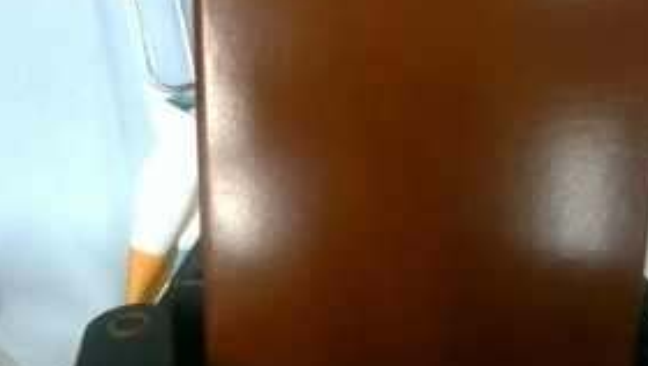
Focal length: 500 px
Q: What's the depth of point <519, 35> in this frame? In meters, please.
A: 0.063 meters from the camera.
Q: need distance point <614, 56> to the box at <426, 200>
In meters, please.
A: I'd say 0.029 meters.
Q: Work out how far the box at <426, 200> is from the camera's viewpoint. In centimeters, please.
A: 6.7 centimeters.
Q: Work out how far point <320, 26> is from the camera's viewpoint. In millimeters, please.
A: Maybe 65 millimeters.
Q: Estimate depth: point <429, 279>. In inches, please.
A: The camera is 2.7 inches from point <429, 279>.
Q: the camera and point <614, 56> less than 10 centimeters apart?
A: yes
